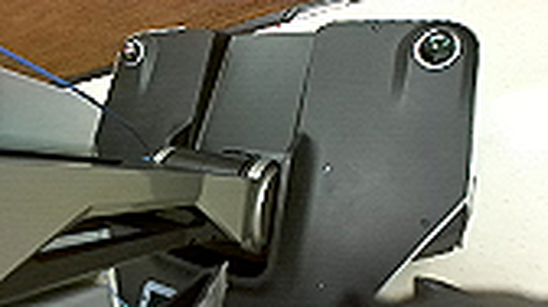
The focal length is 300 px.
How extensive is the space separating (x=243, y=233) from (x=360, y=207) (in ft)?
0.531

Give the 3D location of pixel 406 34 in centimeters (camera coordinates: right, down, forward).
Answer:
(19.2, -17.3, 42.6)

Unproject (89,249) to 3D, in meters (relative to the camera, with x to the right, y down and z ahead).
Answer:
(-0.124, 0.065, 0.200)

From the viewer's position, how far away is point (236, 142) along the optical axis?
51.5 cm

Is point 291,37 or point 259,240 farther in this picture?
point 291,37

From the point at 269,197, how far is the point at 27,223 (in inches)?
9.90

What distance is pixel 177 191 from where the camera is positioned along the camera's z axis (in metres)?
0.251

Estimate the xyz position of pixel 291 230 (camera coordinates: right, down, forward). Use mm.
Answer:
(26, 108, 415)

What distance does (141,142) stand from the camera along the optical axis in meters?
0.547

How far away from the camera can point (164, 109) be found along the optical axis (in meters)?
0.549

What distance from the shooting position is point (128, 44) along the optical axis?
58.5 centimetres

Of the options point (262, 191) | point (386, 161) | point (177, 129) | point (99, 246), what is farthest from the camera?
point (177, 129)

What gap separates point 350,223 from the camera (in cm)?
39.7

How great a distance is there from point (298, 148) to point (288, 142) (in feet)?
0.139

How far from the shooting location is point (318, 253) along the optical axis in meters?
0.400

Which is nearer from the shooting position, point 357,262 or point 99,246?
point 99,246

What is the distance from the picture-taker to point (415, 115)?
0.402m

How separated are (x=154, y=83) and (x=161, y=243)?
403 mm

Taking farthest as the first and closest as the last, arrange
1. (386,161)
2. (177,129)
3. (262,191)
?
1. (177,129)
2. (386,161)
3. (262,191)

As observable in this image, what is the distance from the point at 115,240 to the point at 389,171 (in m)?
0.329

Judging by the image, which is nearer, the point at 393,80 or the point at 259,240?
the point at 259,240

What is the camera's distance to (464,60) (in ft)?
1.288

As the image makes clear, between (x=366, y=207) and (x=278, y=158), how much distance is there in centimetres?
15.4
